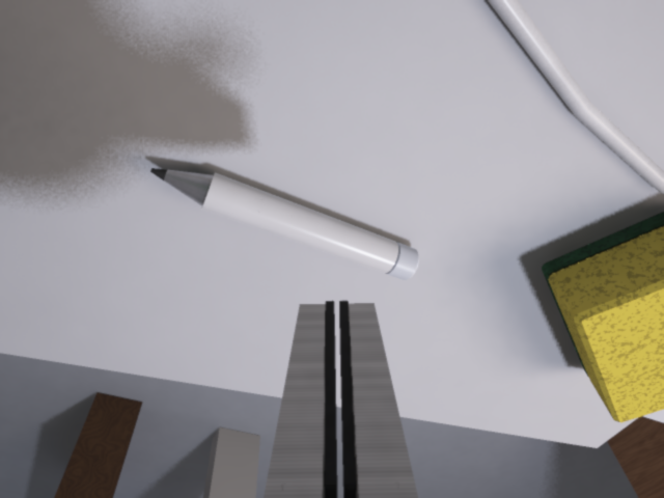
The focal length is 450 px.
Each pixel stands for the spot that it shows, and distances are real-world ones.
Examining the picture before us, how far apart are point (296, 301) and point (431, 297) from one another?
0.060 m

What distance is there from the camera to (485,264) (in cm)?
19.2

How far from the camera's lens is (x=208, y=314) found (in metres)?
0.201

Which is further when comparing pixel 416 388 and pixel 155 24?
pixel 416 388

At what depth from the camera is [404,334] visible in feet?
0.712

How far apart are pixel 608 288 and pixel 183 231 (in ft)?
0.531

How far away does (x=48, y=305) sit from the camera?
193 mm

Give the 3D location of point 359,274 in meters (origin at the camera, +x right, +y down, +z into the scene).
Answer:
(0.012, 0.011, 0.191)

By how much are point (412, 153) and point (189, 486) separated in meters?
2.307

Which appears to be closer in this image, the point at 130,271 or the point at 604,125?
the point at 604,125

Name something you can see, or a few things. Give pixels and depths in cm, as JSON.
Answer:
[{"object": "marker", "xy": [294, 222], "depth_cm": 15.8}, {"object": "sponge", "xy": [617, 314], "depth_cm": 16.8}]

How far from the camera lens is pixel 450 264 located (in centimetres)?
19.1

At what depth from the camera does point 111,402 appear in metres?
1.586

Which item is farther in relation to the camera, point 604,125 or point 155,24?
point 604,125

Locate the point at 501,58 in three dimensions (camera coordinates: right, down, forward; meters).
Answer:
(0.052, -0.059, 0.139)

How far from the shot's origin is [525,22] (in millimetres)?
128

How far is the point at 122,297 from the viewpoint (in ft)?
0.630

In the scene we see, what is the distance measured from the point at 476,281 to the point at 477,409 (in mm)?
103
